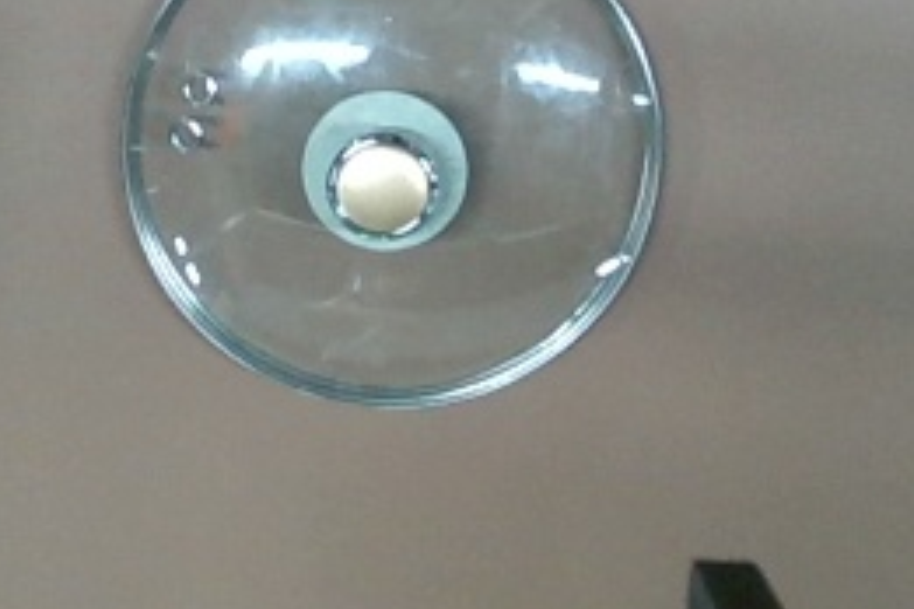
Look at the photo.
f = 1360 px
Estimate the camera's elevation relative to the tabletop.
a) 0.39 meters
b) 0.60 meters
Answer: b) 0.60 meters
